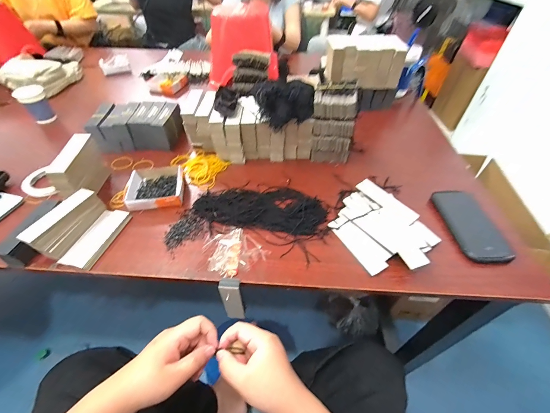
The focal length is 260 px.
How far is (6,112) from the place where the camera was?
87.1 cm

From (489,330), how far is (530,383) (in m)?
0.262

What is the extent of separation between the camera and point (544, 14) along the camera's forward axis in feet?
4.362

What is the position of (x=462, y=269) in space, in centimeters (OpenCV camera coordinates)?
(32.1, 10.8, 43.9)

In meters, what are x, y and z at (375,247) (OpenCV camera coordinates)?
(0.178, 0.073, 0.455)

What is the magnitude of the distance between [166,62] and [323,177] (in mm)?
1016

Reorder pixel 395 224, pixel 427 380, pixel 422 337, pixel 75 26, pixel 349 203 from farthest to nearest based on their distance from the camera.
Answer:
pixel 427 380
pixel 75 26
pixel 422 337
pixel 349 203
pixel 395 224

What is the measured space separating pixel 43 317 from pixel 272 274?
1339 mm

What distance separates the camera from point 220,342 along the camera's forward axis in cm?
33.2

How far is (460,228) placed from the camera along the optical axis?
481 mm

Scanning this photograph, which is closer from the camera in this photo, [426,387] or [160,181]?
[160,181]

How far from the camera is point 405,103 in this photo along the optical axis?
0.977 meters

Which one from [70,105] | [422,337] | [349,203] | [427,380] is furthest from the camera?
[427,380]

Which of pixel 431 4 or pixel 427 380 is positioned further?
pixel 427 380

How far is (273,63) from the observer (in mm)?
1010

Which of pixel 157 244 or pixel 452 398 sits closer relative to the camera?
pixel 157 244

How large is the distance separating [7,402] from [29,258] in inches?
41.70

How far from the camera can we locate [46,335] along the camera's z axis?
113.5cm

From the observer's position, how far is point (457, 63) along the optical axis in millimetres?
2128

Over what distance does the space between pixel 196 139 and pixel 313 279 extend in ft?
1.519

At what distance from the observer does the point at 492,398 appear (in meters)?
1.388

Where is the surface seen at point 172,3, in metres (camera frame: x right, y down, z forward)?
(-0.686, -1.361, 1.730)

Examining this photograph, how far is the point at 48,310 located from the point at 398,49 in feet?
5.663
